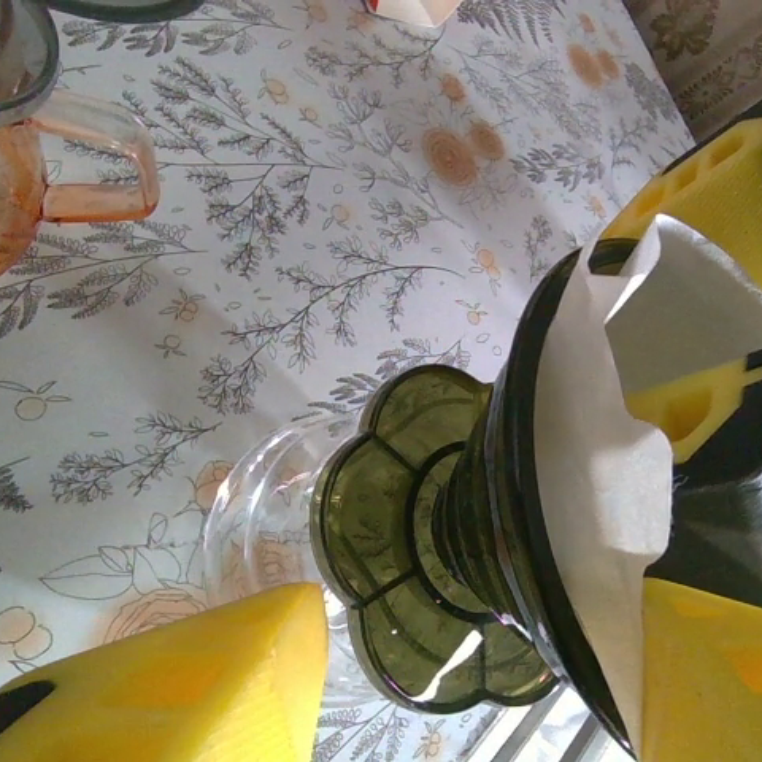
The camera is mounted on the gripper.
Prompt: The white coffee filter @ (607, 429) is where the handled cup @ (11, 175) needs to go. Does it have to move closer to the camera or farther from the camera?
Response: Closer.

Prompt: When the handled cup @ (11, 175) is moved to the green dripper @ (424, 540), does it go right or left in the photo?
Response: Right.

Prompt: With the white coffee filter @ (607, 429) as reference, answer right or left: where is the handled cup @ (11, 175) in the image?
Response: Left.

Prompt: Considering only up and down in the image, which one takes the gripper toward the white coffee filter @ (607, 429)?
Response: Up.

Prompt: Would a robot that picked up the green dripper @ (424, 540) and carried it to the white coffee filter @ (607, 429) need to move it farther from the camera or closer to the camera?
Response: Closer.

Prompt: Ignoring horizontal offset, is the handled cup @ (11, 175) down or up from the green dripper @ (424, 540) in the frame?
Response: Up.

